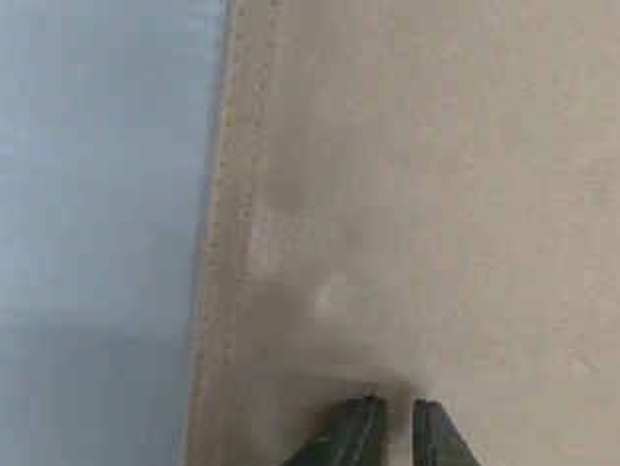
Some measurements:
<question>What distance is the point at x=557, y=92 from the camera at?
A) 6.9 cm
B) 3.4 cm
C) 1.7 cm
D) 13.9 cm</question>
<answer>D</answer>
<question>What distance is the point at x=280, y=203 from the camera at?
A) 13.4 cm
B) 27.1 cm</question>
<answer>A</answer>
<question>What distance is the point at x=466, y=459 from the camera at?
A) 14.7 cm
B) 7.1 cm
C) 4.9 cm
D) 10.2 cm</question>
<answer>D</answer>
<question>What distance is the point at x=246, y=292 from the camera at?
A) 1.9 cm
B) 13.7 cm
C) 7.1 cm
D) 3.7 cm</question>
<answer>B</answer>
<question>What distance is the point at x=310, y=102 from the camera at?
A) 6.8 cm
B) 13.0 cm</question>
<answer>B</answer>
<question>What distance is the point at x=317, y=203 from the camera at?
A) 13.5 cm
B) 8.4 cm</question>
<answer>A</answer>
